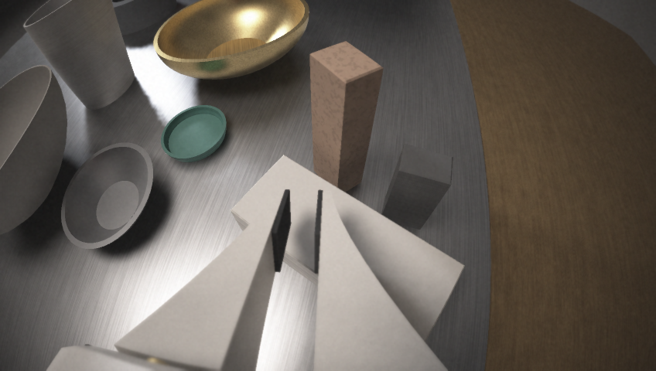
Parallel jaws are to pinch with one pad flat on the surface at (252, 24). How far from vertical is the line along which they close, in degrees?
about 35°
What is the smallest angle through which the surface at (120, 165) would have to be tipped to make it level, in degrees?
about 44°
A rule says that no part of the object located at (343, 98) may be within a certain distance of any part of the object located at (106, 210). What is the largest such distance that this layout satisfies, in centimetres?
about 11cm
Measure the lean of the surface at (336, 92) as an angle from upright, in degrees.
about 0°
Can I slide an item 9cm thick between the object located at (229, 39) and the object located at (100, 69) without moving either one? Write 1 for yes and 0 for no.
0
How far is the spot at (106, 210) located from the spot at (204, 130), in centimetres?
about 10cm
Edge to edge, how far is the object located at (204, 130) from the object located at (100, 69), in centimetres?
about 10cm
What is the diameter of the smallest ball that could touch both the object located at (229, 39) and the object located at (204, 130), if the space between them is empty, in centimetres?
about 2cm
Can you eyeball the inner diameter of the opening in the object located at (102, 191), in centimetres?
about 8cm
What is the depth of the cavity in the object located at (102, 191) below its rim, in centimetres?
about 2cm
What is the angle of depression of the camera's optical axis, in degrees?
about 59°
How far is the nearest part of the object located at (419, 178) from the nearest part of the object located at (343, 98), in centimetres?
about 2cm
